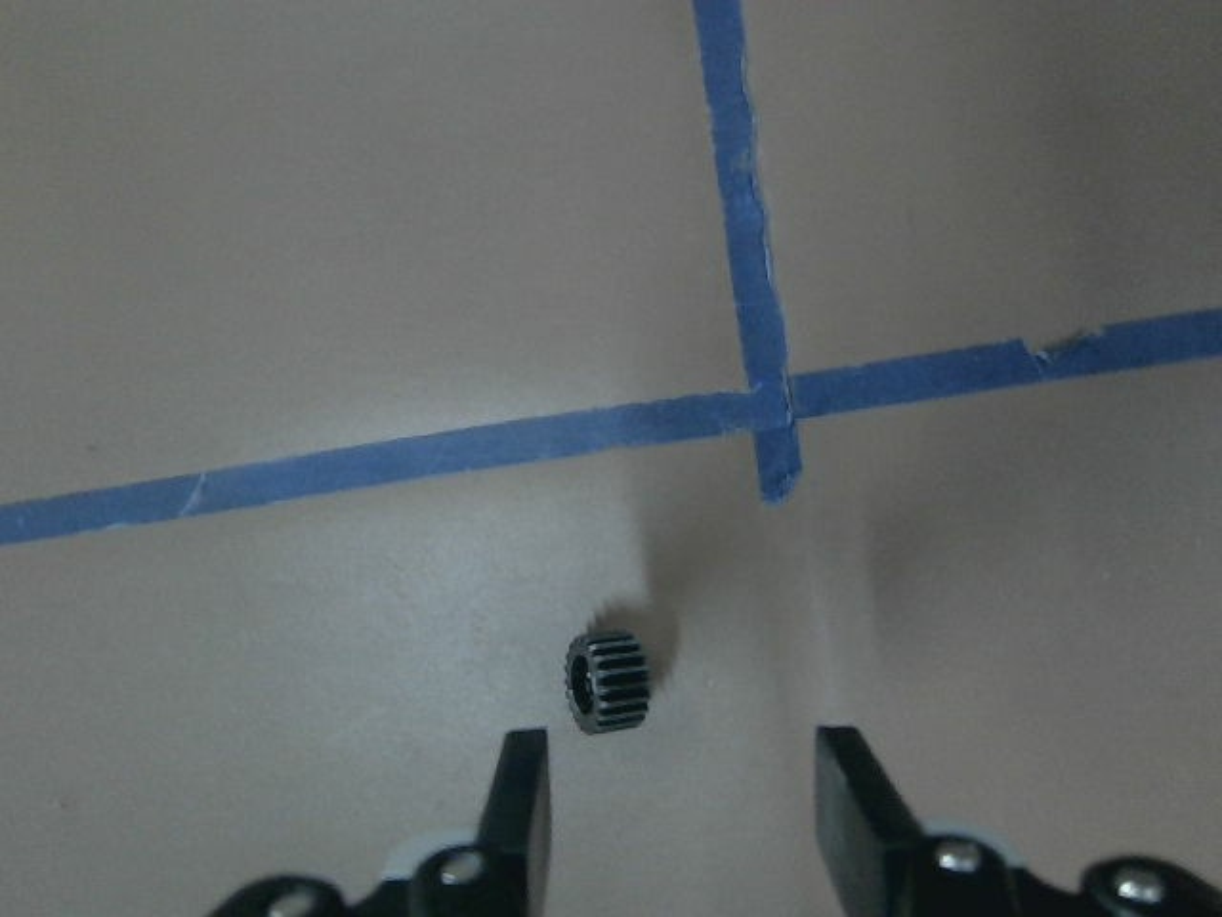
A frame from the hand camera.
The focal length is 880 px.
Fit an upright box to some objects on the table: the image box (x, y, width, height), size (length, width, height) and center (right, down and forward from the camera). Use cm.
black gear: [565, 630, 86, 104], [2.1, 1.9, 1.7], [-0.1, 4.9, 19.8] cm

